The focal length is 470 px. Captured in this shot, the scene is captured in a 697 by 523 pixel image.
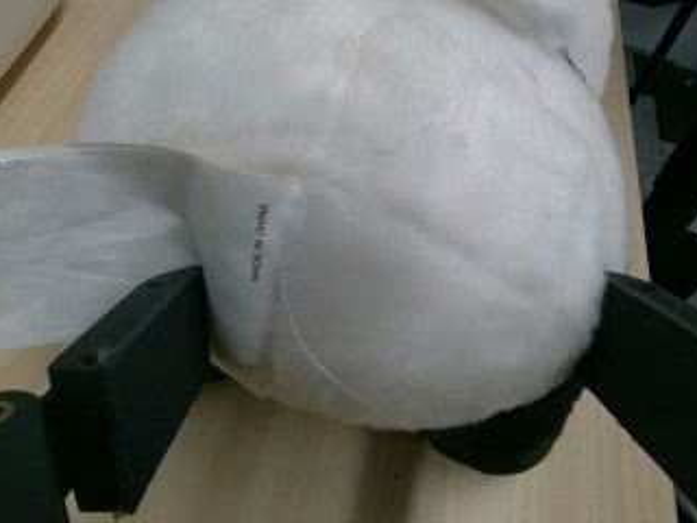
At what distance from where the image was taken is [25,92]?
22.5 cm

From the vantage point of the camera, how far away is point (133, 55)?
81 millimetres

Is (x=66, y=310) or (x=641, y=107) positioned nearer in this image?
(x=66, y=310)

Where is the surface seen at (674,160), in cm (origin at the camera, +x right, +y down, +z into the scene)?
(32.3, -10.1, 46.5)

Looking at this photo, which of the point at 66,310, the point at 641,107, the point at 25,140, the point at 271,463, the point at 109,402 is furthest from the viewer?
the point at 641,107

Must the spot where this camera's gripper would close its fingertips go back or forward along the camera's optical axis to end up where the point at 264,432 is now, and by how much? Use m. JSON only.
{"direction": "forward", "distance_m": 0.052}

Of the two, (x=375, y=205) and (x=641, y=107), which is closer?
(x=375, y=205)

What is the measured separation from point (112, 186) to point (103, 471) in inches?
1.78

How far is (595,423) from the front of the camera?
178 mm

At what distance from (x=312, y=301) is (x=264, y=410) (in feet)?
0.35

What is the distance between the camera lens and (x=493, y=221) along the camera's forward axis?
0.07 meters

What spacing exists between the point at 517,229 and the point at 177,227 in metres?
0.06

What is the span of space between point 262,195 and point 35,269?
0.163 feet

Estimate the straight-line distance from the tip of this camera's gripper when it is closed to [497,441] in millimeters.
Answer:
57

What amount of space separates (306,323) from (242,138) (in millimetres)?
31

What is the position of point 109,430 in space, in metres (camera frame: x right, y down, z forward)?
(-0.031, 0.022, 0.061)

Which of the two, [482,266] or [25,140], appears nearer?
[482,266]

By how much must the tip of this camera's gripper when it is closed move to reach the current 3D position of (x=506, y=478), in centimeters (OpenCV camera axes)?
(4.5, 7.0, 5.3)

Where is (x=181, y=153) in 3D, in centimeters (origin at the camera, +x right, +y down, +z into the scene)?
(-2.6, -1.7, 7.3)

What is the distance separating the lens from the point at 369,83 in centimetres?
7.2

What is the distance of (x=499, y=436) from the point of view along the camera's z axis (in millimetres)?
130

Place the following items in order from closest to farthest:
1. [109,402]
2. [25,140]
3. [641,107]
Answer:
[109,402] → [25,140] → [641,107]

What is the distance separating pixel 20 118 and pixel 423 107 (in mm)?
224

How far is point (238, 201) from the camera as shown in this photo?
0.07m

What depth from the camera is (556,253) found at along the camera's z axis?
0.08m

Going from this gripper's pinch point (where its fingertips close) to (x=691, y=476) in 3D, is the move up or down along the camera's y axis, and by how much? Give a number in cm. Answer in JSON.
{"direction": "down", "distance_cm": 2.6}

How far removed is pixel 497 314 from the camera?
0.07m
